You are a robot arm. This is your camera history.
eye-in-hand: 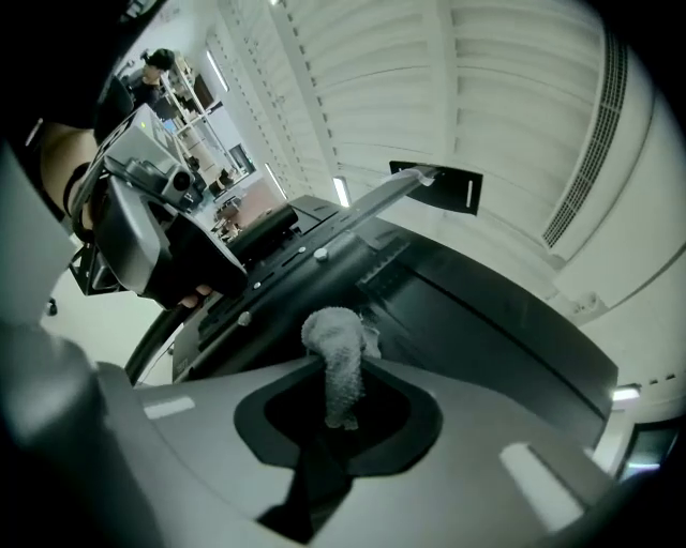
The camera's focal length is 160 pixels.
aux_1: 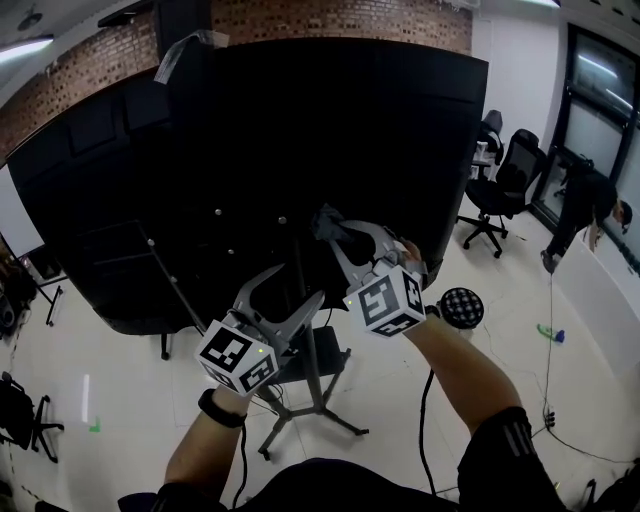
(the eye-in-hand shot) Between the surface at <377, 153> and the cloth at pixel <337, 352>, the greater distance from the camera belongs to the surface at <377, 153>.
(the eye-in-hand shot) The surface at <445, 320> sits 0.7ft from the camera.
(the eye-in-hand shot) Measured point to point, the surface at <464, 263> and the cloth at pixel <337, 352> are 1.0ft apart.
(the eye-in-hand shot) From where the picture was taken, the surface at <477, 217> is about 3.9ft away.
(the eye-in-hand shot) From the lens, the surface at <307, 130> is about 7.0ft away.
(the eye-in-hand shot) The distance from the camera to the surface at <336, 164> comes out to 7.5ft.
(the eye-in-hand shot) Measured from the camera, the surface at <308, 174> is 10.8ft away.
